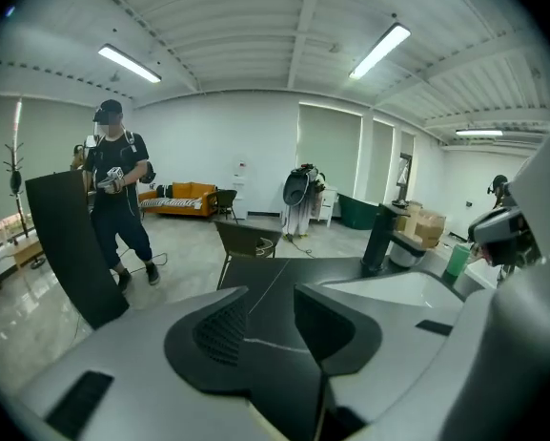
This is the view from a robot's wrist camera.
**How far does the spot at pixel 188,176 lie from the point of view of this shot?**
9.1 feet

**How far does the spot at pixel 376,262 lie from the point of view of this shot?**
1.1 feet

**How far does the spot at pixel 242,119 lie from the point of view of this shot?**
8.3 feet

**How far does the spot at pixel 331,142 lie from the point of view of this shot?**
9.5 feet

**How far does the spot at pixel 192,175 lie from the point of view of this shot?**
9.1 feet

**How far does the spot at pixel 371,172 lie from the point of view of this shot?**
10.2 feet

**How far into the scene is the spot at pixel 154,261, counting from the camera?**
4.4 feet

